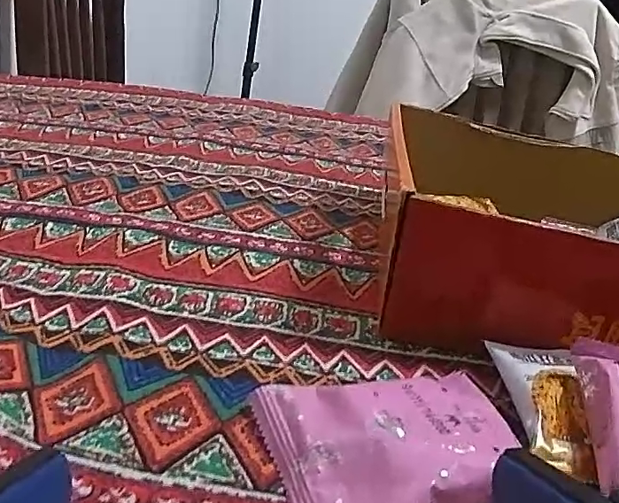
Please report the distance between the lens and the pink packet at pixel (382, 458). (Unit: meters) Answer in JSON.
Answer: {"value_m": 0.200}
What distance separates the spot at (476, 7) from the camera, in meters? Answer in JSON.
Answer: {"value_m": 1.174}
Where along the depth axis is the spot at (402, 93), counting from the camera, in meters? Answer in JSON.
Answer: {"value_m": 1.197}
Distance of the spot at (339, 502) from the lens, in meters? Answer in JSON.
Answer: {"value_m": 0.192}
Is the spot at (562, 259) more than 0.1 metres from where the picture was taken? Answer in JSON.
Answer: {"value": true}
